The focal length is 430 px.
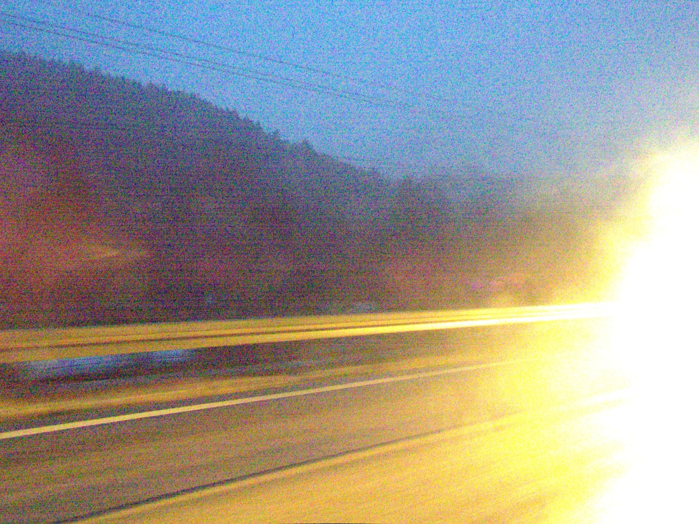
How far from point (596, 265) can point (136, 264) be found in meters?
32.6

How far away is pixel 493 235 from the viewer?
36664 mm

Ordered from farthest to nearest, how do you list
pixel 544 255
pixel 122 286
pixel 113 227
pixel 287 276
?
pixel 287 276
pixel 544 255
pixel 113 227
pixel 122 286

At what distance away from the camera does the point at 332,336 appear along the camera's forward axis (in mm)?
6157

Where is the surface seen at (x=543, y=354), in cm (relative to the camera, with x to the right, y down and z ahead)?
(334, 155, 755)

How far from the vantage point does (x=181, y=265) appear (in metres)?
19.6

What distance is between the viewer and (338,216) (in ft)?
127

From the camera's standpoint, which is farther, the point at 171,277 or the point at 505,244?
the point at 505,244

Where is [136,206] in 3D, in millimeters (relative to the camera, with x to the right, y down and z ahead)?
(-8786, -2179, 17427)

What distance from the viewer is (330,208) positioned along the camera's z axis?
3942cm

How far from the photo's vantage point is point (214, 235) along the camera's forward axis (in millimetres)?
18728

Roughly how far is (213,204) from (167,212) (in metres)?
1.90

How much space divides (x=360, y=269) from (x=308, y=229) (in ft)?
62.8

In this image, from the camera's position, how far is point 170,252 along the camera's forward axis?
18117mm

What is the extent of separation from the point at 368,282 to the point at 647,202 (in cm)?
1277

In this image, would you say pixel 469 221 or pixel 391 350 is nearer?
pixel 391 350

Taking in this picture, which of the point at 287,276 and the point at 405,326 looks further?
the point at 287,276

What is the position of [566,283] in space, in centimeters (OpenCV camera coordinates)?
(1757, 167, 3543)

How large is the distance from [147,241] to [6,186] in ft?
16.0

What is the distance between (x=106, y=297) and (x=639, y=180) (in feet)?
74.7

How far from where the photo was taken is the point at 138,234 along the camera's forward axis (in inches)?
690

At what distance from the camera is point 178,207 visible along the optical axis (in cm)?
1836

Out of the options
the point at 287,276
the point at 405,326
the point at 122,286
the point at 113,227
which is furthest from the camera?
the point at 287,276
